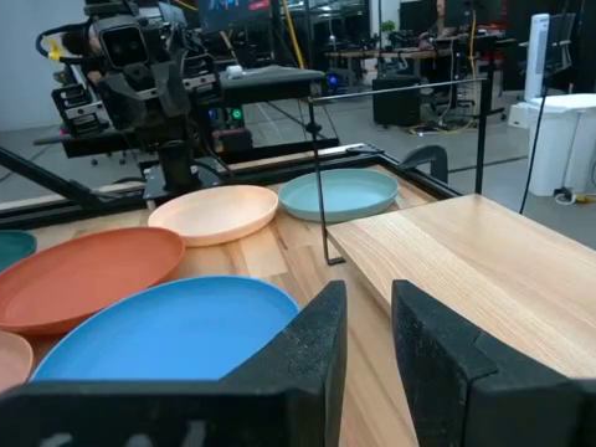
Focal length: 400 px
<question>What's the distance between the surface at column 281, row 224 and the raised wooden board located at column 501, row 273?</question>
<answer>323 mm</answer>
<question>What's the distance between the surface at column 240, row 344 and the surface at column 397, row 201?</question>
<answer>350 mm</answer>
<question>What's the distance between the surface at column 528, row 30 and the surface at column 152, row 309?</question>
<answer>5027 mm</answer>
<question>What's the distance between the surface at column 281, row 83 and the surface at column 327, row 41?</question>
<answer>3887 mm</answer>
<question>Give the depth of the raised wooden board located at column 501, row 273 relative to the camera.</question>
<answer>334 mm</answer>
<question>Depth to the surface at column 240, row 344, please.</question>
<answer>354 mm</answer>
